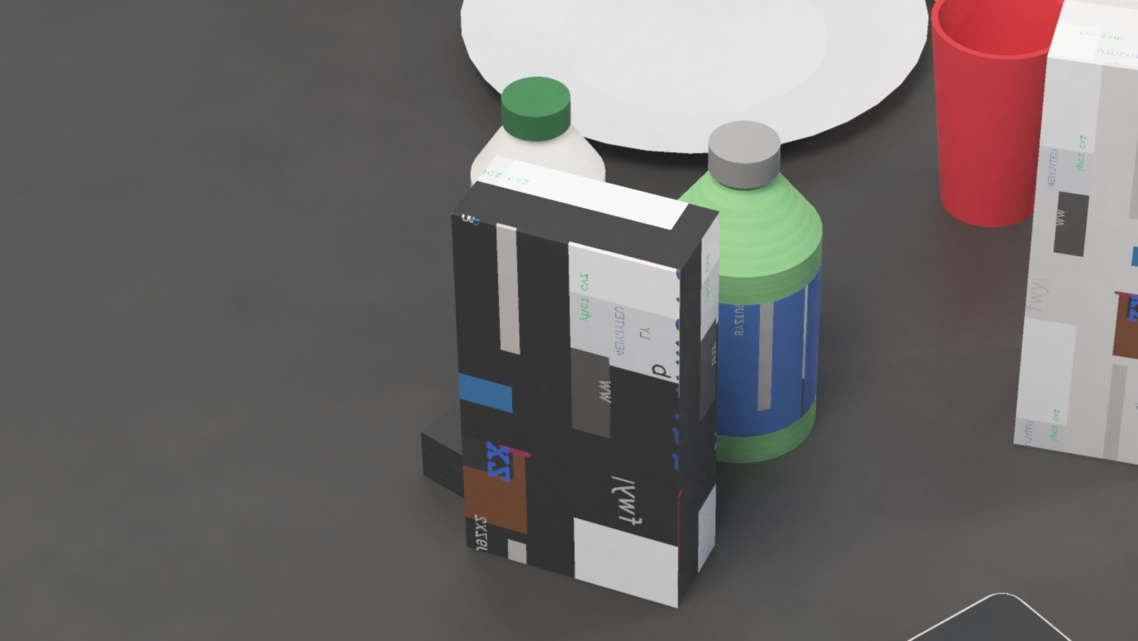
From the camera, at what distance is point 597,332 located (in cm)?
135.7

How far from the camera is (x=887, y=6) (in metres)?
1.750

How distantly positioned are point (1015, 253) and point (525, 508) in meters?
0.309

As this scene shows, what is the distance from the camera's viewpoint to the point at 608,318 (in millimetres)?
1350

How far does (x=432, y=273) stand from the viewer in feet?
5.279

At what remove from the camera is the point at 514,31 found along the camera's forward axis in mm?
1742

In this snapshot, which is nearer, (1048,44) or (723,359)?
(723,359)

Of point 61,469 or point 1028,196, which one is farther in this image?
point 1028,196

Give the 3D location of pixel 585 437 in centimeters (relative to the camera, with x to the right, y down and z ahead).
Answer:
(0.7, 4.7, 139.5)

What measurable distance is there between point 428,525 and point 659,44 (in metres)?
0.366

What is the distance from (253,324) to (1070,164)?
1.295ft

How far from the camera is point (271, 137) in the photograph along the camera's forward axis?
169.4cm

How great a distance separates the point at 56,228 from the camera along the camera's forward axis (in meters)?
1.640

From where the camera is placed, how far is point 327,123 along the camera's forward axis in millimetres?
1703

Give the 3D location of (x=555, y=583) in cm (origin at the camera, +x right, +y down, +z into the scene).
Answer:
(-0.6, 11.0, 144.6)

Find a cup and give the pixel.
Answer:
(990,104)

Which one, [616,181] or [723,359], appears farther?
[616,181]

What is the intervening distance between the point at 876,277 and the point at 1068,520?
0.181 metres
